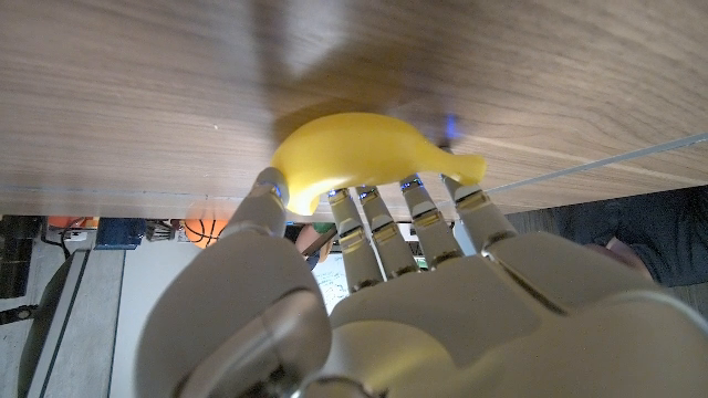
(1) Distance of pixel x=219, y=127 from the lens? Round it.
Solution: 0.14 m
(2) Please report the distance between the lens and pixel x=436, y=66. Round it.
Solution: 0.10 m
(3) i need the depth for pixel x=110, y=362
Round it.
Solution: 1.75 m
(4) How far from pixel x=436, y=66 is pixel x=110, y=362? Round it.
Solution: 2.64 m
(5) Pixel x=77, y=315 or pixel x=133, y=48, which one's closer?
Solution: pixel x=133, y=48
(6) Can you tell how far pixel x=311, y=88 is from the camera? Round it.
Solution: 0.11 m
(7) So how far away from us is pixel x=485, y=125 in this picture? Round it.
Solution: 0.15 m
